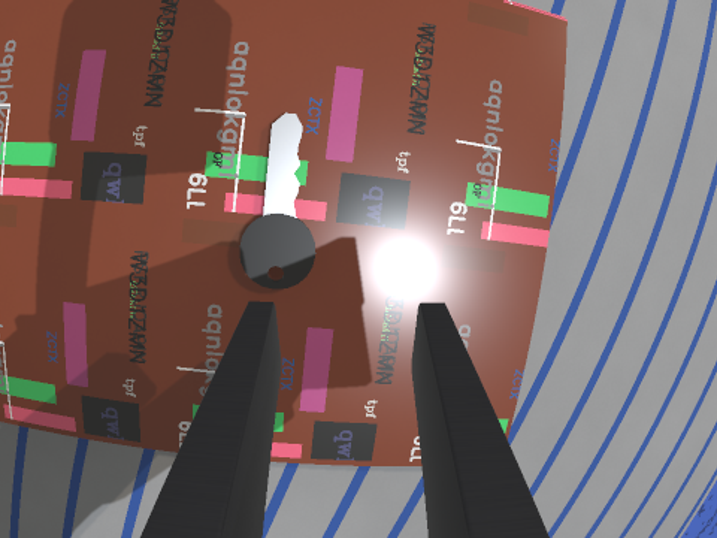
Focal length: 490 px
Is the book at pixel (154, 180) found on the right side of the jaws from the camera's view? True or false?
false
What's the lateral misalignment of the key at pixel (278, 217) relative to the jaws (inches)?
0.6 inches left
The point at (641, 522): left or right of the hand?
right
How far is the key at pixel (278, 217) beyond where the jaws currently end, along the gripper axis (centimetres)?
roughly 3.5 centimetres
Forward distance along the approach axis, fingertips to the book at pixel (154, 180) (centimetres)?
roughly 3.8 centimetres
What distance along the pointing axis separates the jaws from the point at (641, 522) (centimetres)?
roughly 1.4 centimetres
